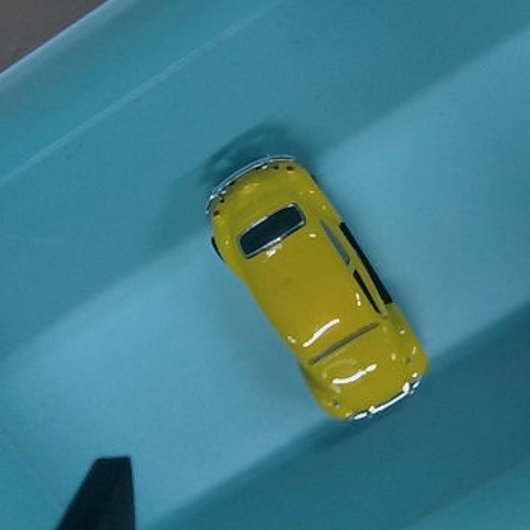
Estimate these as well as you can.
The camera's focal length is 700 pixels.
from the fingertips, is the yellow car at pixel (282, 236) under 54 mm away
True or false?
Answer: False
